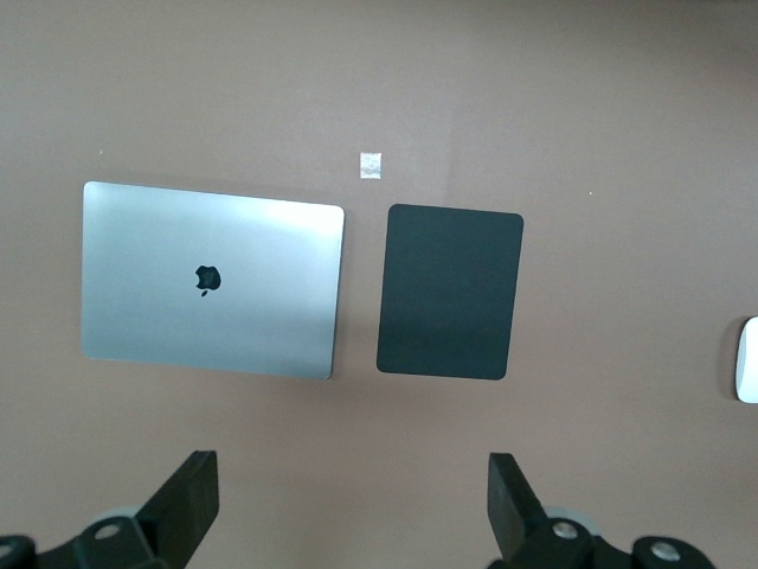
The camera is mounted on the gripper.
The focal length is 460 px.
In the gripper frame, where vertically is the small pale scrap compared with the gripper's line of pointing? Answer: 18.2 cm up
